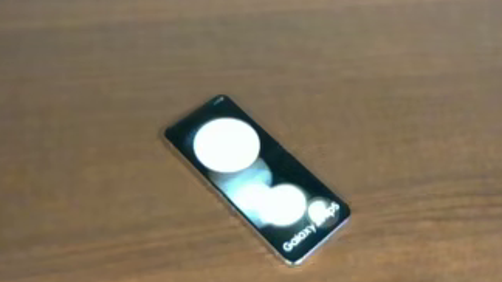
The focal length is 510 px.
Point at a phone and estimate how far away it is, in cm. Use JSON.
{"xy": [285, 203], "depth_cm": 40.6}
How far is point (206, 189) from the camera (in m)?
0.42
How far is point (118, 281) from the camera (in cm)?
37.1
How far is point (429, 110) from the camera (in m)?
0.48
